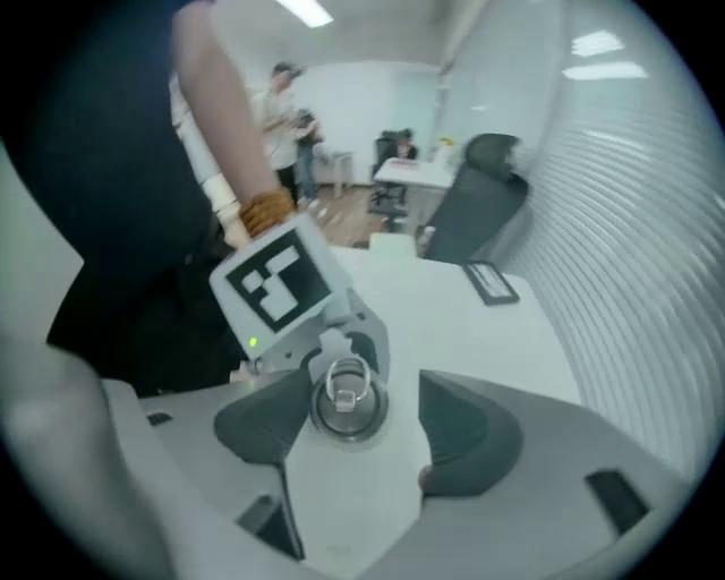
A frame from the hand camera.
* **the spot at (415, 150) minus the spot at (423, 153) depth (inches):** -24
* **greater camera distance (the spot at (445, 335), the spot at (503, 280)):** spot at (503, 280)
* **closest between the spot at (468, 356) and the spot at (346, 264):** spot at (468, 356)
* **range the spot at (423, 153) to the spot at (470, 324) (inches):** 142
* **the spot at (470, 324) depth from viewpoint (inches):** 12
